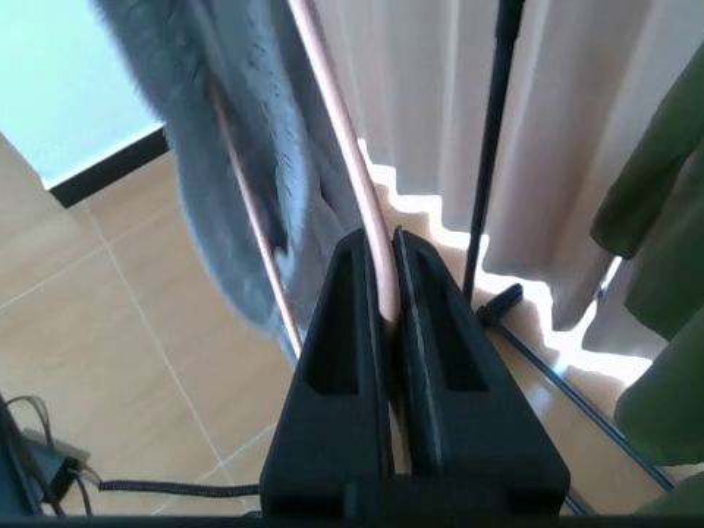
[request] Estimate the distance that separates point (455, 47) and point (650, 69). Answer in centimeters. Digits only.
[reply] 28
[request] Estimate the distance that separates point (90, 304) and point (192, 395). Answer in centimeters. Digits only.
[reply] 46
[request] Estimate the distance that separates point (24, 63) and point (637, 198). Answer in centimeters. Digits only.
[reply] 155
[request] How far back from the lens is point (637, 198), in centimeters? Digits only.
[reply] 61
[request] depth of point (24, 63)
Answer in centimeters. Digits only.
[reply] 130
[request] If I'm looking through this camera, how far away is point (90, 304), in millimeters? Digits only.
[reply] 1330
